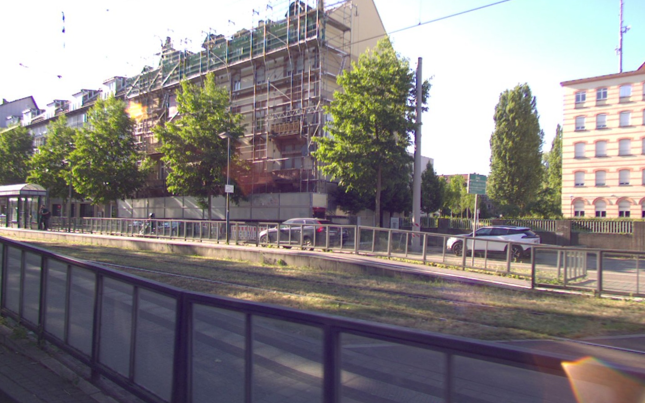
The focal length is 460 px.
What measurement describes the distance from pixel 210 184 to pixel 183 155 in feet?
10.9

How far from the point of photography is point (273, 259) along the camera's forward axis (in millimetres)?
14319

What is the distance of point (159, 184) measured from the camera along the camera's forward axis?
46.2 meters

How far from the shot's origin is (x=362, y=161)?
24.4 metres

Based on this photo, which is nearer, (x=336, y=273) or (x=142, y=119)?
(x=336, y=273)

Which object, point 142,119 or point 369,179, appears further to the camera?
point 142,119

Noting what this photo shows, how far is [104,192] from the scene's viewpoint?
45.9m

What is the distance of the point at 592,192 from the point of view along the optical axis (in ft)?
222

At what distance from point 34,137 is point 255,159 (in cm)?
4367

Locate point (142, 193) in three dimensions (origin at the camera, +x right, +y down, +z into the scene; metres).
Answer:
(-20.03, -0.87, 49.95)

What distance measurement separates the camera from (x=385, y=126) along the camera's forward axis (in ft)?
80.9

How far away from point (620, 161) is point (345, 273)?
67.1 m

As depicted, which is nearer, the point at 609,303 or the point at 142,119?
the point at 609,303

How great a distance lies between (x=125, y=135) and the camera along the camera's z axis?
43.6 meters

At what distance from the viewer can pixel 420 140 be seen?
25879 millimetres

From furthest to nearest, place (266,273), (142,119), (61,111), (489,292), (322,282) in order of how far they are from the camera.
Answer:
(61,111) > (142,119) > (266,273) > (322,282) > (489,292)

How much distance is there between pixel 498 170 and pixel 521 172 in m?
3.50

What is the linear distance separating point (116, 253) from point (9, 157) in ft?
181

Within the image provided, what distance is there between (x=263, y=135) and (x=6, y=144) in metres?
45.6

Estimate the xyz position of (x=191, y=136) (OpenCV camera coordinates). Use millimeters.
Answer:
(-9661, -4695, 33419)

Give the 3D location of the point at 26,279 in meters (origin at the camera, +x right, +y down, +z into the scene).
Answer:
(-5.11, 1.30, 7.61)

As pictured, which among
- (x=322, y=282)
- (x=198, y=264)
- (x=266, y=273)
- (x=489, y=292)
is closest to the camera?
(x=489, y=292)

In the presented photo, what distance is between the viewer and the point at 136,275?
10.5 m
